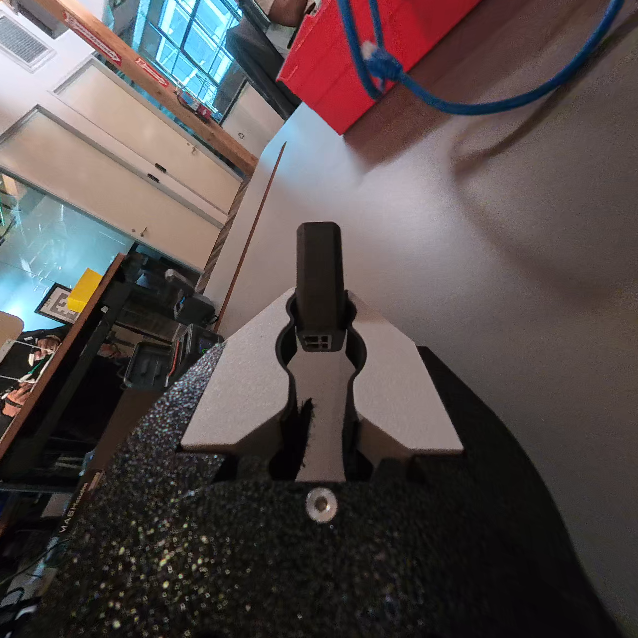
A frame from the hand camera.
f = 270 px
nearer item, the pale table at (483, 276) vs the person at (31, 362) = pale table
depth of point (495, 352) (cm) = 12.1
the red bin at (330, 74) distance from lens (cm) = 31.1
